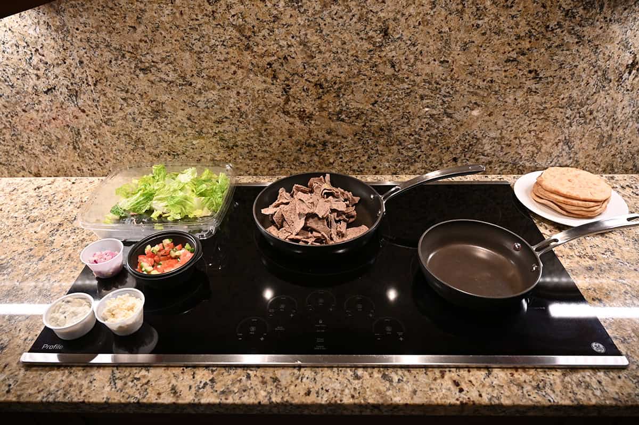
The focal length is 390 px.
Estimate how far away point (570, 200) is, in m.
1.15
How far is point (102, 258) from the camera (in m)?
1.03
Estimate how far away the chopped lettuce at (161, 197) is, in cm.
120.5
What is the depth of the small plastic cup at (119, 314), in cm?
87.1
